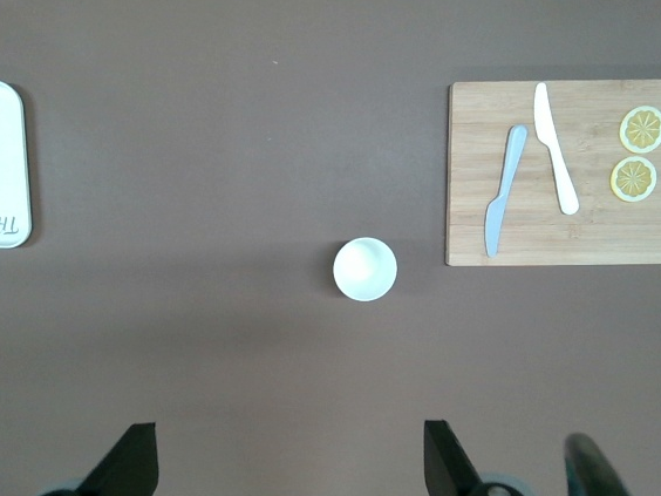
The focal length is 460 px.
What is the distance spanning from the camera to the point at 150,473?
14.1 cm

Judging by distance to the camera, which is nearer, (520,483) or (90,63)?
(90,63)

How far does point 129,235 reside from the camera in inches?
24.26

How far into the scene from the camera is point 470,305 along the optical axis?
2.060ft

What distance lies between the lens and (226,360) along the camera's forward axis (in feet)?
2.077

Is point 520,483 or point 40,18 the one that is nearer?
point 40,18

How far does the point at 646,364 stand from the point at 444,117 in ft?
1.463

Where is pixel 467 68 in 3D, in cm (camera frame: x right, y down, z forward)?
(17.7, -23.3, 59.8)

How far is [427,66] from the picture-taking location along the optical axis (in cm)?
59.7

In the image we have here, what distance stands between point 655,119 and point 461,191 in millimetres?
267

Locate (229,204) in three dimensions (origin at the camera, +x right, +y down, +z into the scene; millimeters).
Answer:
(-137, -58, 613)

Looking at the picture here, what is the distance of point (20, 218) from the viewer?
608 mm

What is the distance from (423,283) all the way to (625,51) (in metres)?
0.394

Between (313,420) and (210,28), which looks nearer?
(210,28)

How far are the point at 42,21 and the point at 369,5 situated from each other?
1.399 feet

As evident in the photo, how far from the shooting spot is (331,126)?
60.4cm

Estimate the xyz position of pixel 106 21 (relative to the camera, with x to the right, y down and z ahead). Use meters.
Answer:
(-0.293, -0.295, 0.589)

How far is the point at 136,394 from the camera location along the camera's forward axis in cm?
63.7

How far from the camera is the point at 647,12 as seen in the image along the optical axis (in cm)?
59.2

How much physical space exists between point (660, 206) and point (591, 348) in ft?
0.689

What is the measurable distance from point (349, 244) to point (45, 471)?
565 millimetres
